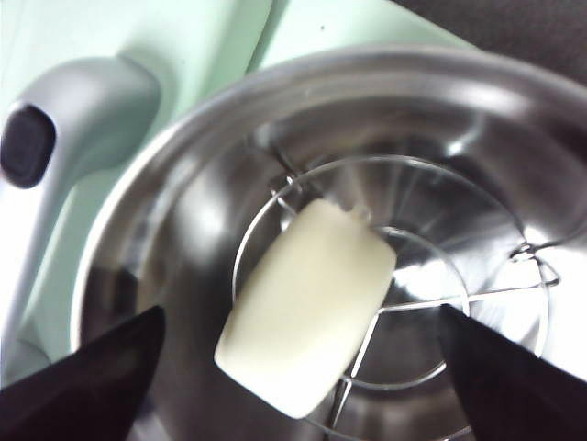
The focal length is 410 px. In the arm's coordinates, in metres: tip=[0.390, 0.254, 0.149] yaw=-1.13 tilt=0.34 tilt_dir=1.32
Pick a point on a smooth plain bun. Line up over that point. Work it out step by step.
Smooth plain bun: at (306, 303)
Going straight down, the gripper lands at: (304, 318)
Offset right in the image ≈ 0.003 m
Offset up in the image ≈ 0.009 m
Image right, in the arm's axes = (cos(yaw), sin(yaw)) = (cos(-1.13), sin(-1.13)) = (0.427, -0.904)
Image up, in the arm's axes = (-sin(yaw), cos(yaw)) = (0.904, 0.427)
Move = offset right × image right + offset up × image up = 0.003 × (0.427, -0.904) + 0.009 × (0.904, 0.427) = (0.009, 0.001) m
New position = tip + move = (0.390, 0.254) + (0.009, 0.001) = (0.399, 0.255) m
Length of the move = √(0.009² + 0.001²) = 0.009 m
Lined up before moving (within 0.02 m)? 0.009 < 0.02, so yes
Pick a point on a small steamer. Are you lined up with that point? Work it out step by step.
Small steamer: at (385, 77)
Going straight down, the gripper lands at: (304, 318)
Offset right in the image ≈ 0.021 m
Offset up in the image ≈ 0.068 m
Image right, in the arm's axes = (cos(yaw), sin(yaw)) = (cos(-1.13), sin(-1.13)) = (0.427, -0.904)
Image up, in the arm's axes = (-sin(yaw), cos(yaw)) = (0.904, 0.427)
Move = offset right × image right + offset up × image up = 0.021 × (0.427, -0.904) + 0.068 × (0.904, 0.427) = (0.070, 0.010) m
New position = tip + move = (0.390, 0.254) + (0.070, 0.010) = (0.460, 0.264) m
Length of the move = √(0.070² + 0.010²) = 0.071 m
Lined up (within 0.02 m)? 0.071 ≥ 0.02, so no
